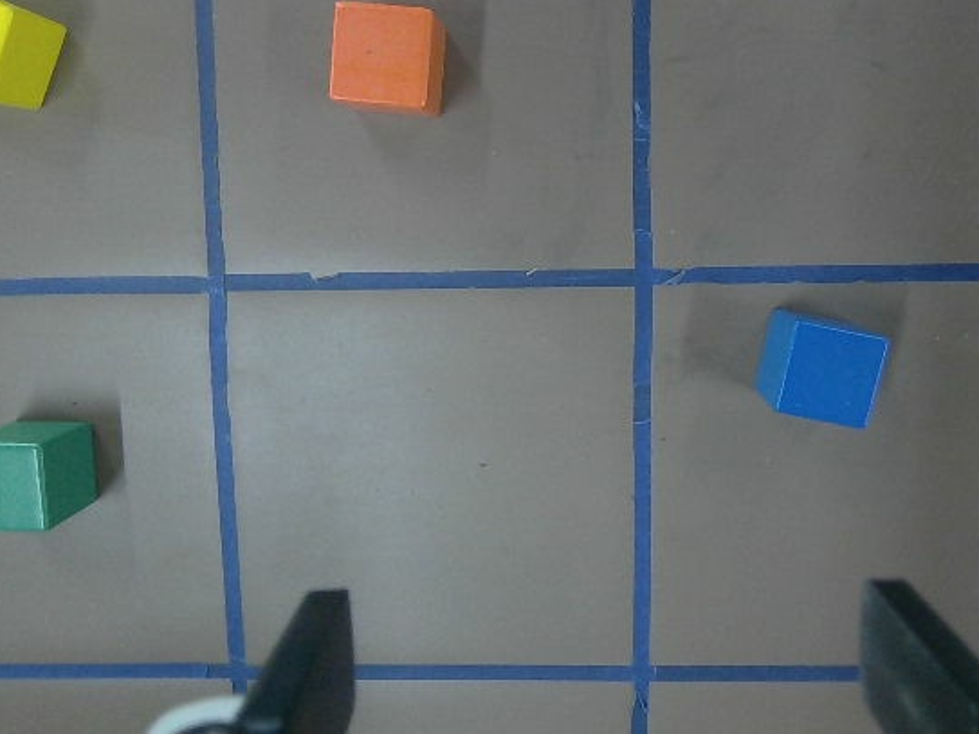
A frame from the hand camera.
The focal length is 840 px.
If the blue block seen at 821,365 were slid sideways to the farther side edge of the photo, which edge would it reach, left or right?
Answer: left
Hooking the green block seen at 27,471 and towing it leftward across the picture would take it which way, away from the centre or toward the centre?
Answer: away from the centre
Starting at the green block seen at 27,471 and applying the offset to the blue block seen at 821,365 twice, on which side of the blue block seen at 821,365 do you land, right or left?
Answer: right
